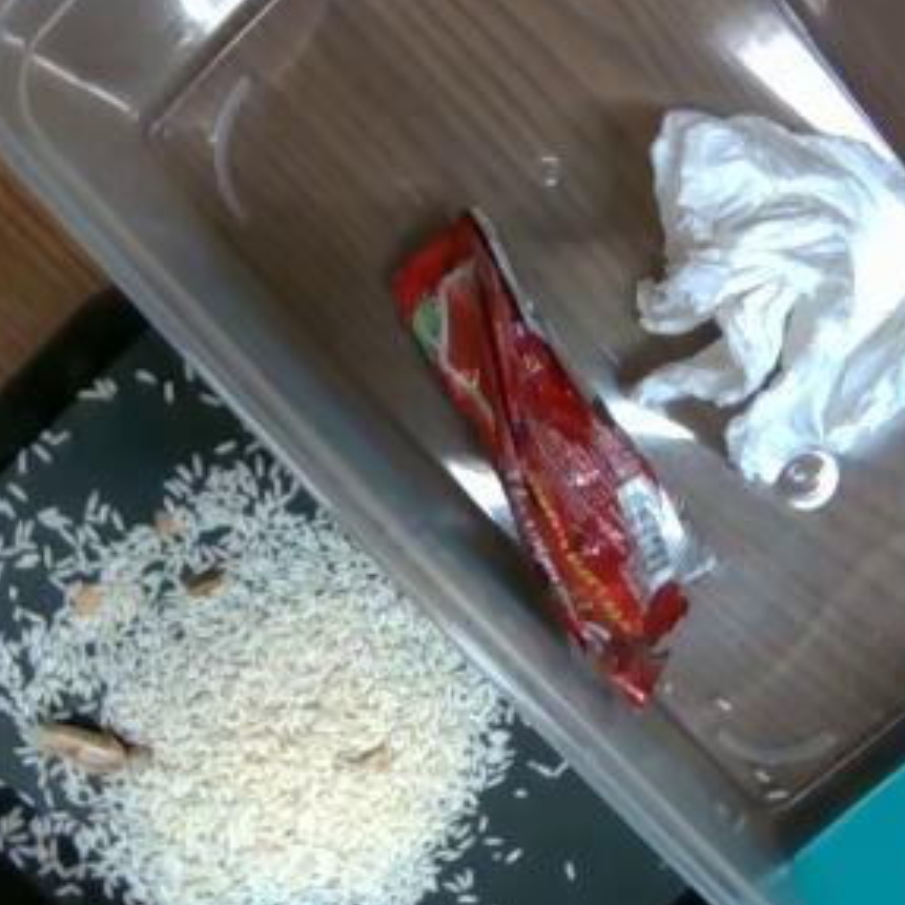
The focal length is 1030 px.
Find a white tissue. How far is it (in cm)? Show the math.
Position in the image: (852, 279)
Opposite edges: (835, 453), (869, 146)
Size in the image = sqrt((869 - 835)^2 + (453 - 146)^2) = 309 px
True size: about 8.1 cm
Distance from the camera = focal length * true size / size in the image = 1030 * 8.1 / 309 = 27.0 cm
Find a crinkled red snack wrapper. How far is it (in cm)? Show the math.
Position in the image: (607, 540)
Opposite edges: (420, 251), (664, 634)
Size in the image = sqrt((664 - 420)^2 + (634 - 251)^2) = 454 px
True size: about 13.3 cm
Distance from the camera = focal length * true size / size in the image = 1030 * 13.3 / 454 = 30.2 cm
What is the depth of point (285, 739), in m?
0.320
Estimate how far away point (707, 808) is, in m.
0.295
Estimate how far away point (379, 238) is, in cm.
29.6
